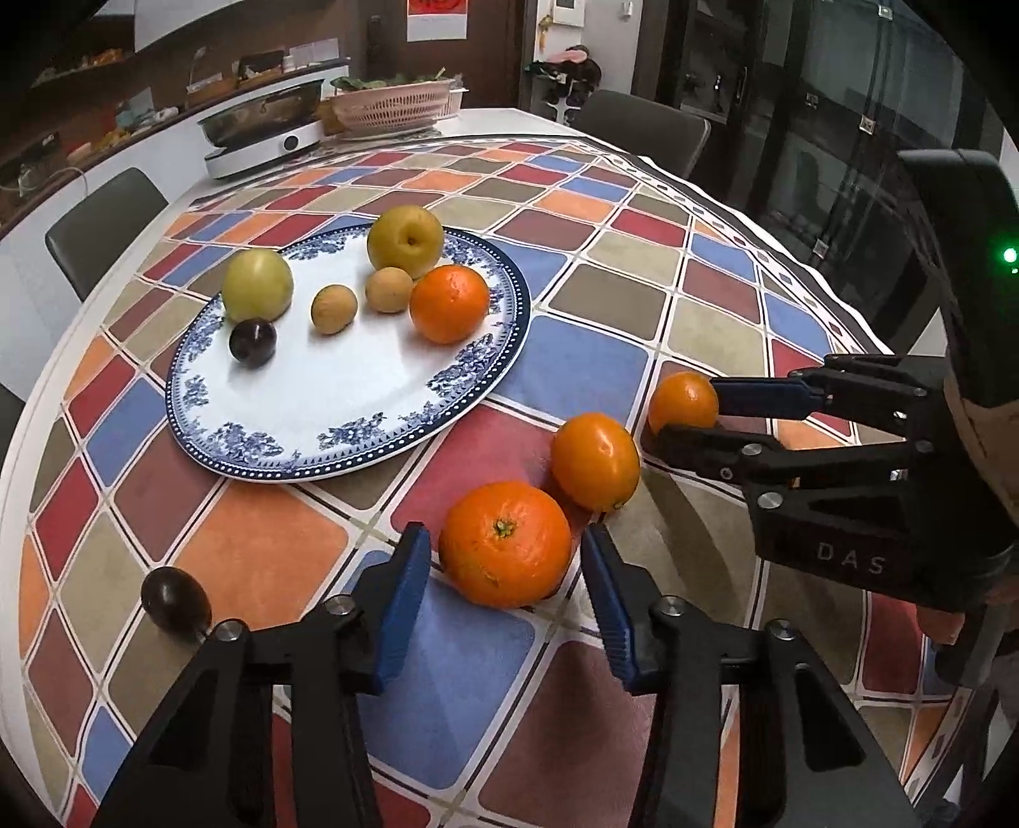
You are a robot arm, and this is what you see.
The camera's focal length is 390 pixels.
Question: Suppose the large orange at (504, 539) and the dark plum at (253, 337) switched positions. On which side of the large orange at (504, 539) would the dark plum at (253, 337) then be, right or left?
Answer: right

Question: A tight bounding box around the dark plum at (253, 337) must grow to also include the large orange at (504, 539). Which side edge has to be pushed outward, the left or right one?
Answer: right

